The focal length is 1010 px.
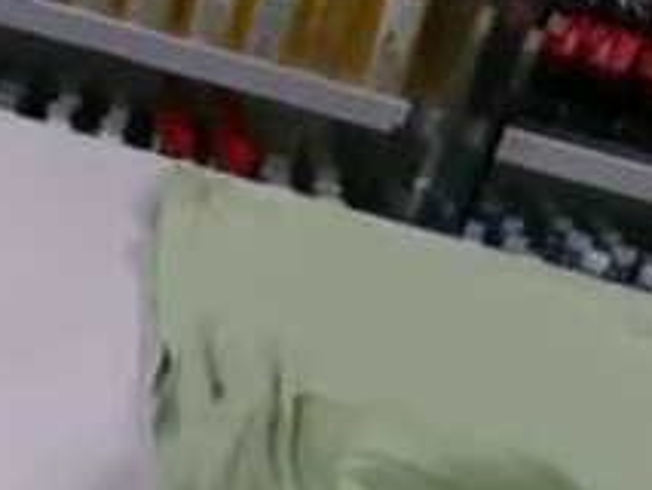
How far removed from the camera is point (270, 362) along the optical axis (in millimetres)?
383

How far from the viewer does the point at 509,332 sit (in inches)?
18.54

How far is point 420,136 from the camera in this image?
3.996 feet

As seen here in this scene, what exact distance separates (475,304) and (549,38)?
85.7 cm

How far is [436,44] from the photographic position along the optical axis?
4.010 ft

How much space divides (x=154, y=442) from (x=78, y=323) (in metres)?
0.067

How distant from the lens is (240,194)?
1.651ft

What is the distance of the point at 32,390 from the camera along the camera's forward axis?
31.1 cm

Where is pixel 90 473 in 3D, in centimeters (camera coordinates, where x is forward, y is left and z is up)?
(28.7, 7.0, -6.7)

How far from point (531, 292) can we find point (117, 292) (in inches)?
8.54

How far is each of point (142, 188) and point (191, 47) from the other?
731mm

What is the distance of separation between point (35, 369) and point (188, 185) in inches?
7.24

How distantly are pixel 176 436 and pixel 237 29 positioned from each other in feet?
3.176

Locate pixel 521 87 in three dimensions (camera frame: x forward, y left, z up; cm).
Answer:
(118.6, -20.9, 17.2)

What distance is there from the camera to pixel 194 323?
385 mm

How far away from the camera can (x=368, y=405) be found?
379 millimetres

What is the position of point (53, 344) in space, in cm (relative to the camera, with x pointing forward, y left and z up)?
(33.9, 9.5, -3.4)

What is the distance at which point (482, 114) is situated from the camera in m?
1.183
